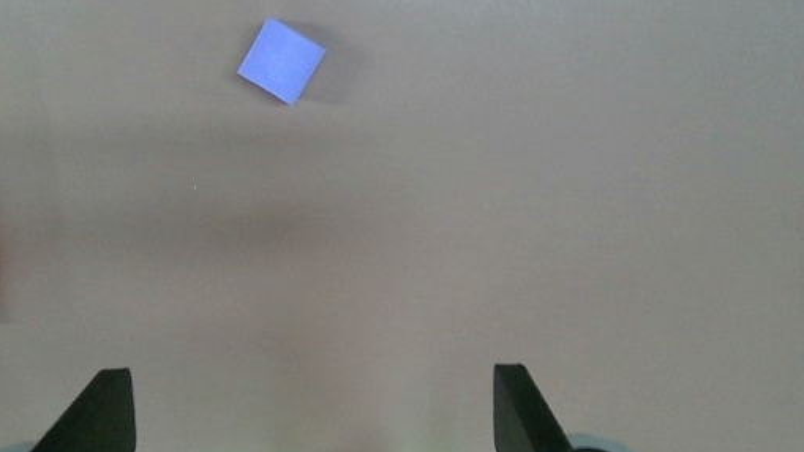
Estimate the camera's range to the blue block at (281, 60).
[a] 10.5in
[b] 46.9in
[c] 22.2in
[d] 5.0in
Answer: c
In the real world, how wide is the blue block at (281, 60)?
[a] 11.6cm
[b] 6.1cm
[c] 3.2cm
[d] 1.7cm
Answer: b
